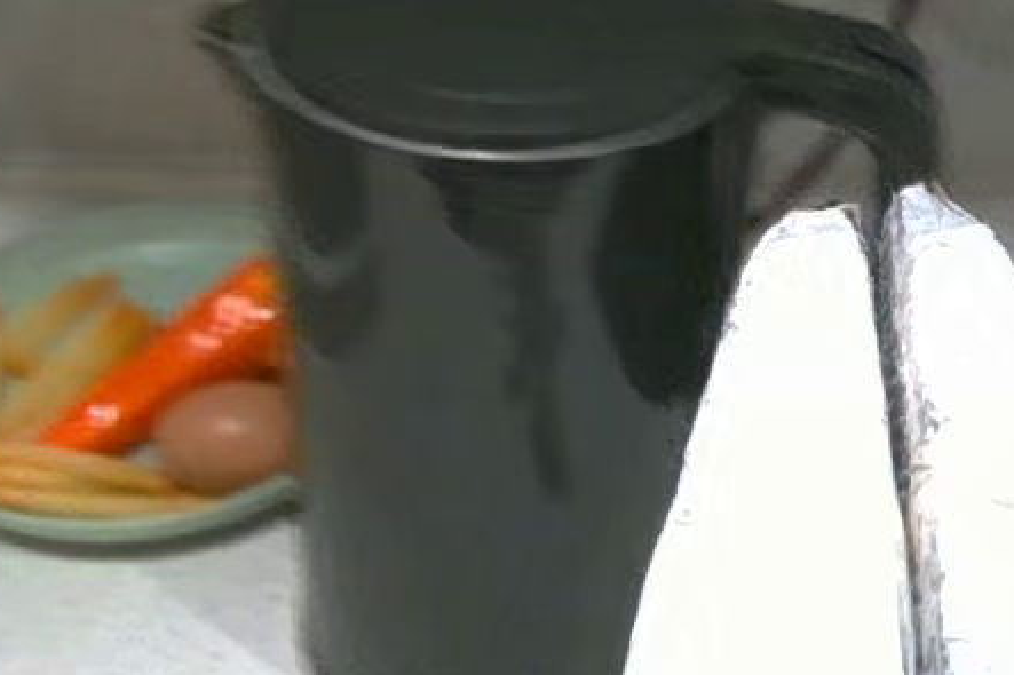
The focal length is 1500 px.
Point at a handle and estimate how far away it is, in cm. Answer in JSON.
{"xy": [832, 67], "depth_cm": 39.1}
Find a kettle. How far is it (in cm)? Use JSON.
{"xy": [516, 78], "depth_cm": 36.6}
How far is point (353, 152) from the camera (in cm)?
35.0
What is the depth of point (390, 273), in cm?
37.0
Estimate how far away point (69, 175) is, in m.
0.664
